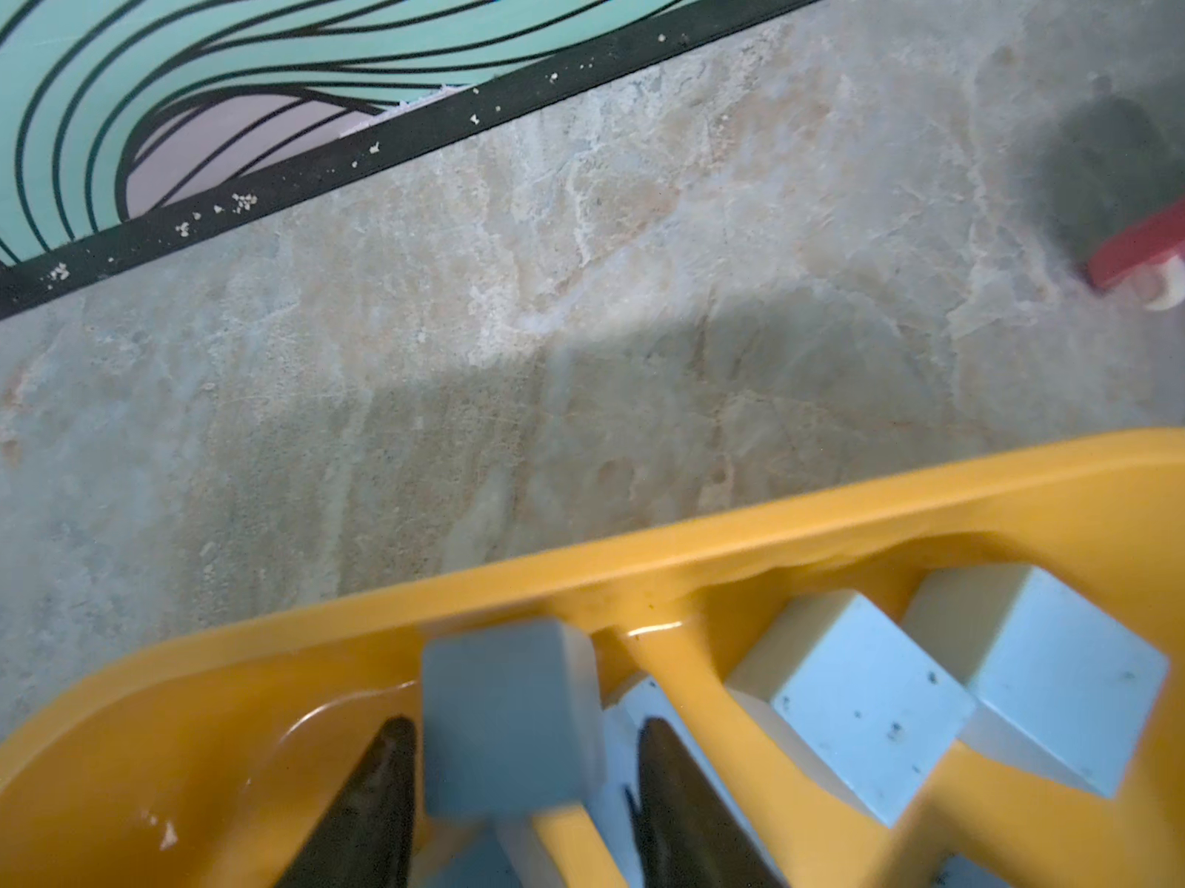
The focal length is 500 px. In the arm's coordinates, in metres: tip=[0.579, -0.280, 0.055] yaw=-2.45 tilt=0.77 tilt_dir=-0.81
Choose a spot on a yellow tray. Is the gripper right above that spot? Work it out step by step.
Yellow tray: at (174, 775)
Where the gripper would land: (524, 733)
Error right in the picture: about -0.075 m
Error up in the picture: about -0.011 m
Picture right, in the arm's axes = (cos(yaw), sin(yaw)) = (cos(-2.45), sin(-2.45)) = (-0.770, -0.638)
Picture up, in the arm's axes = (-sin(yaw), cos(yaw)) = (0.638, -0.770)
Move = error right * picture right + error up * picture up = -0.075 * (-0.770, -0.638) + (-0.011) * (0.638, -0.770) = (0.051, 0.056) m
Target = tip + move = (0.579, -0.280) + (0.051, 0.056) = (0.630, -0.224) m
Distance to move = sqrt(0.051^2 + 0.056^2) = 0.076 m
Lined up (within 0.02 m)? 0.076 >= 0.02, so no
